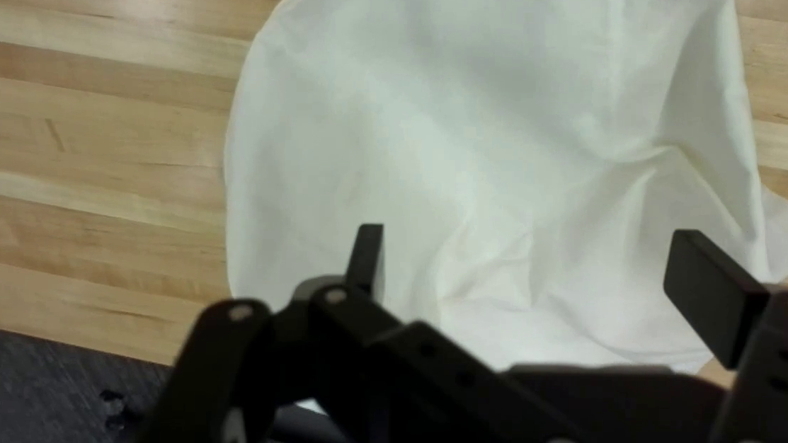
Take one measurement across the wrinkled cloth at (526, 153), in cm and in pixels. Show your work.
Physical span: about 23.3 cm
Opposite edges: (224, 153), (755, 153)
Apparent span = 755 - 224 = 531 px
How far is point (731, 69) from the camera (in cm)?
18.6
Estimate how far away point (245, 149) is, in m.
0.259
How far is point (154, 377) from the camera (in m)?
2.086
